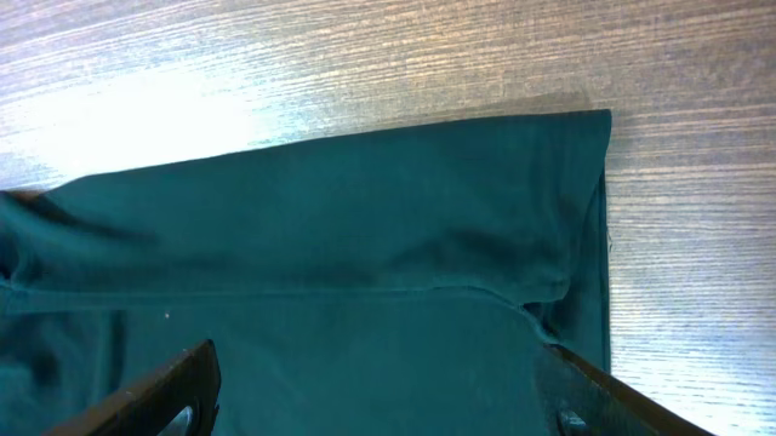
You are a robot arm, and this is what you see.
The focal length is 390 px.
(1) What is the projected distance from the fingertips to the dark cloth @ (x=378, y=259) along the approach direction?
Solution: Still 0.140 m.
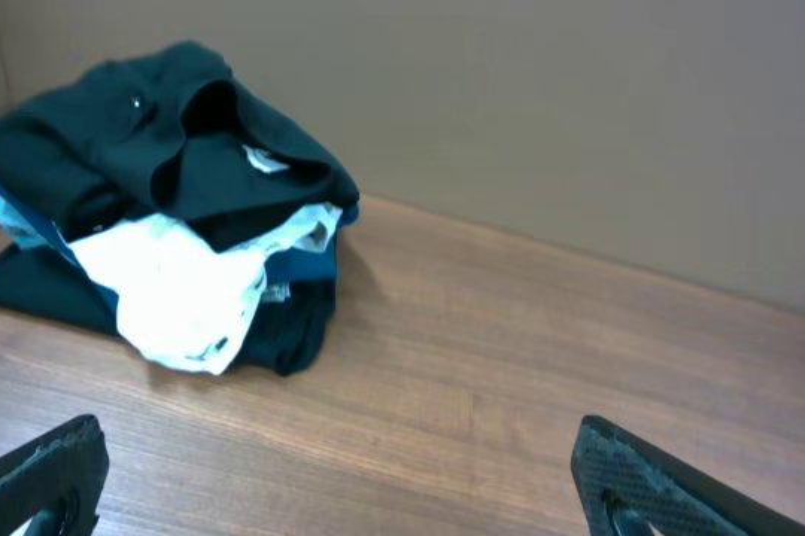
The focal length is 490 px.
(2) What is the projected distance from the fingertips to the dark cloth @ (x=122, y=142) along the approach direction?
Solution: Still 0.282 m.
